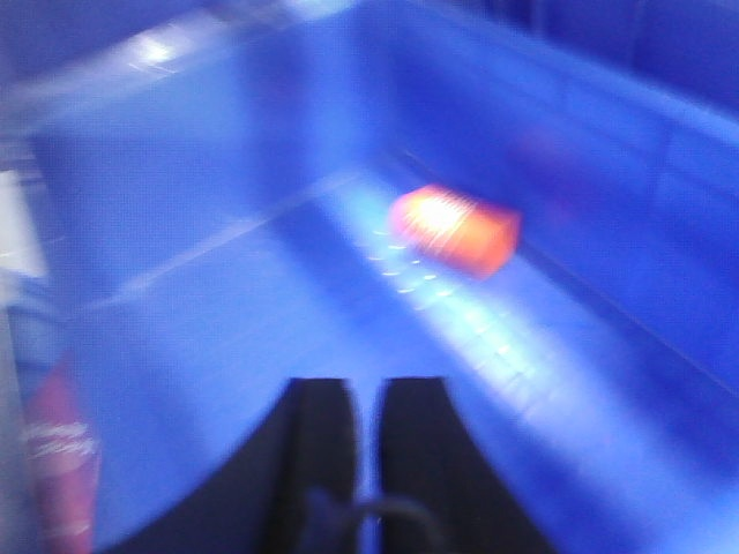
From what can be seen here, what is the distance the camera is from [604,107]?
31.5 centimetres

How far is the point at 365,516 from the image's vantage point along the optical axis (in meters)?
0.076

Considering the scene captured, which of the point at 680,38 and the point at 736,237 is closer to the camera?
the point at 736,237

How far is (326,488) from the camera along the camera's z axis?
0.274 feet

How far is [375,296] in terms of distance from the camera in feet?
1.441

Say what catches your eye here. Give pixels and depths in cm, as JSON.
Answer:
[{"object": "blue bin", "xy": [207, 322], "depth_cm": 44.6}]

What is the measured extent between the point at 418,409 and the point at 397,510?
0.024m

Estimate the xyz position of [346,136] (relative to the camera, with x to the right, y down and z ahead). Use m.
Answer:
(-0.007, -0.104, 0.521)

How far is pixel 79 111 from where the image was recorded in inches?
15.78

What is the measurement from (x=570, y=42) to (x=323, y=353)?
30.9 centimetres

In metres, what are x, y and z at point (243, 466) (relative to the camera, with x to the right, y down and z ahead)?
(-0.016, 0.032, 0.084)

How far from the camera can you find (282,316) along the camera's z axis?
43.8 centimetres

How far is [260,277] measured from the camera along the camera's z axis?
1.541 ft

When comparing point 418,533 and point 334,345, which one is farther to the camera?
point 334,345

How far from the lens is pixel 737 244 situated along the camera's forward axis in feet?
0.927

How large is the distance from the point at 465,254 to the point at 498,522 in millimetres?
362

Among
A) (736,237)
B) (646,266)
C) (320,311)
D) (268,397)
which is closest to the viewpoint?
(736,237)

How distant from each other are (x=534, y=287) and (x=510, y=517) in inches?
14.27
